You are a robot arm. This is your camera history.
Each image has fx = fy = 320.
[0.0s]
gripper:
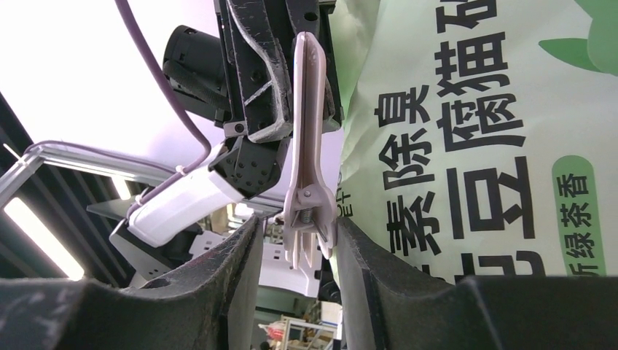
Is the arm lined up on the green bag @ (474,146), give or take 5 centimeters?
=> nope
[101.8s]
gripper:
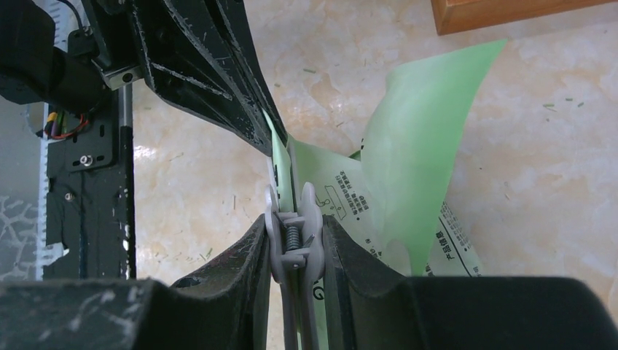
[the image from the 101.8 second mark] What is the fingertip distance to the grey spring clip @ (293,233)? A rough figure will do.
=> 1 centimeter, roughly.
